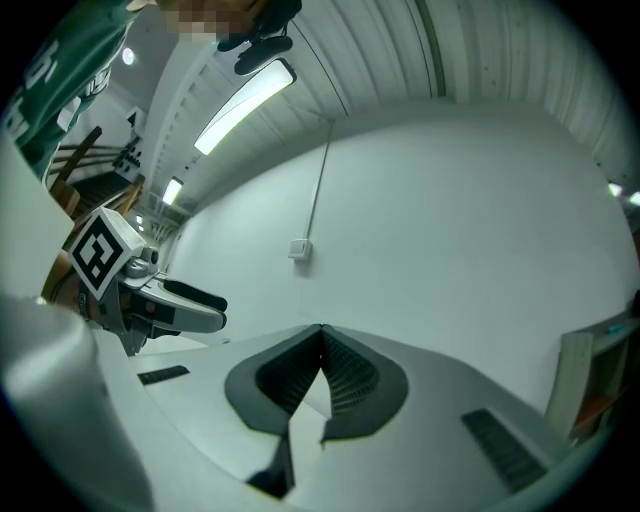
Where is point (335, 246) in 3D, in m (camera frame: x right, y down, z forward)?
(0.055, -0.029, 0.603)

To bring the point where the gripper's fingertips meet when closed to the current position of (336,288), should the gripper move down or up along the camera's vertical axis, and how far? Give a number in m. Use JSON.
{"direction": "down", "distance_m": 0.073}

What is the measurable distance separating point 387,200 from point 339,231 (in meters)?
0.234

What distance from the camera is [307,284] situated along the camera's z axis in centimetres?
60.2

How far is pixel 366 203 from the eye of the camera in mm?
607

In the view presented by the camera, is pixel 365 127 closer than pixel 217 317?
No

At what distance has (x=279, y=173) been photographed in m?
1.097

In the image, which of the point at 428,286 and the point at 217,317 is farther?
the point at 428,286

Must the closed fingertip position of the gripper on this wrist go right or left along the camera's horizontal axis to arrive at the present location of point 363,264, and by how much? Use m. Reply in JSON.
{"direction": "right", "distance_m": 0.154}

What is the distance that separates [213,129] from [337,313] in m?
1.607

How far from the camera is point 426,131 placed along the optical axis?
582 mm

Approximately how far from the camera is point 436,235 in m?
0.429

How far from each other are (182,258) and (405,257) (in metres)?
2.804

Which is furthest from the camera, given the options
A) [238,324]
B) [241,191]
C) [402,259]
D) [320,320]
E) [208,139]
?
[241,191]

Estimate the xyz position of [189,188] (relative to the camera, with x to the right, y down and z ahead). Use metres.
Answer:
(-2.501, -1.235, 2.187)

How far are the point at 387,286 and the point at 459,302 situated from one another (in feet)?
0.735

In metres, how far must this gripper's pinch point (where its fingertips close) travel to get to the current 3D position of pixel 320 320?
0.452

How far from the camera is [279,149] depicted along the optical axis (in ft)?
4.401

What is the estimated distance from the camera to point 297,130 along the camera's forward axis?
120.7 centimetres

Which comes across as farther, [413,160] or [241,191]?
[241,191]

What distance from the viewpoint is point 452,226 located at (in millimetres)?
409

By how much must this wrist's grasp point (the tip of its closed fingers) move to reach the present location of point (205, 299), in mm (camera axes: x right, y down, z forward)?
(-157, 12, 72)

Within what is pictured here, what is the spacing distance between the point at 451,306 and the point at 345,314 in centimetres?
32.9

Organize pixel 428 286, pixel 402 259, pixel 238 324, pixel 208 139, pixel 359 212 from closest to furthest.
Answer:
pixel 428 286
pixel 402 259
pixel 359 212
pixel 238 324
pixel 208 139

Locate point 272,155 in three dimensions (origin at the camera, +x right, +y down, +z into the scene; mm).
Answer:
(-509, -1017, 1364)

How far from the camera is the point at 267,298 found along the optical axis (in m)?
0.682

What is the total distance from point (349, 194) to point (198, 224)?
7.733ft
